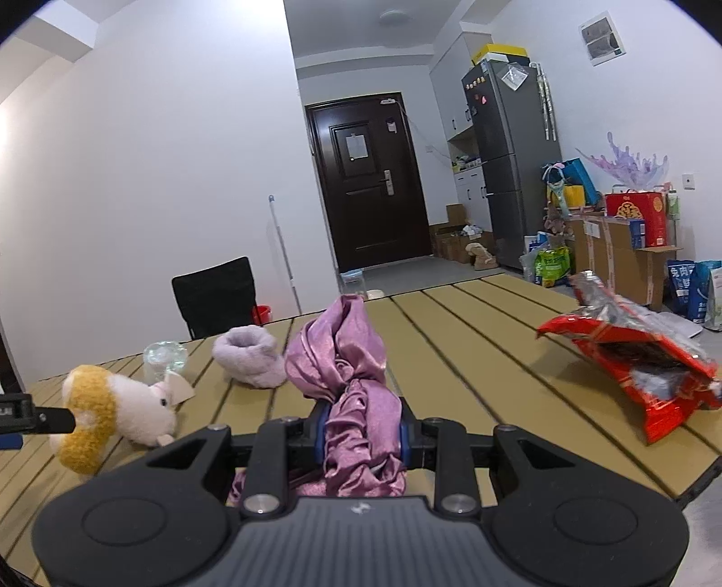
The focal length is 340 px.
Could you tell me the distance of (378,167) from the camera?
3754 millimetres

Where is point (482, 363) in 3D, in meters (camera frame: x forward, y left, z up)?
(0.309, -0.115, -0.036)

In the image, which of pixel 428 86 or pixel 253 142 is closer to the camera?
pixel 253 142

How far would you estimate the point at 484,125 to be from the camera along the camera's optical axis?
2.308m

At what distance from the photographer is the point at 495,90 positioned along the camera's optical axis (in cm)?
196.4

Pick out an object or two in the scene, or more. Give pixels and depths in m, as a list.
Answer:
- bunched pink satin cloth [347,361]: 0.137 m
- opened red snack bag [632,361]: 0.192 m
- slatted table [474,342]: 0.356 m

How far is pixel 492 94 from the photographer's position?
78.89 inches

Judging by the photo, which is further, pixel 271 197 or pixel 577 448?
pixel 271 197

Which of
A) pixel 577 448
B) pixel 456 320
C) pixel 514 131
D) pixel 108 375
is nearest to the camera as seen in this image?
pixel 577 448

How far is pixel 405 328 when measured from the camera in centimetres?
44.3

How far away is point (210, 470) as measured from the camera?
6.8cm

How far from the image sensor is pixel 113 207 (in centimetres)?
149.4

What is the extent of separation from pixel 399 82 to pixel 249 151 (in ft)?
10.066

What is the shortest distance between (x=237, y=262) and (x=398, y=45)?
145.98 inches

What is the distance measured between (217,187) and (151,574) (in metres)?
1.875

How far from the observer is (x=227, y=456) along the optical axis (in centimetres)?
8.3

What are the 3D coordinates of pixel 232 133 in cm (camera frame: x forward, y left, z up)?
(148.8, 70.2, 103.3)

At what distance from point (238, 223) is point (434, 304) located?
4.764ft
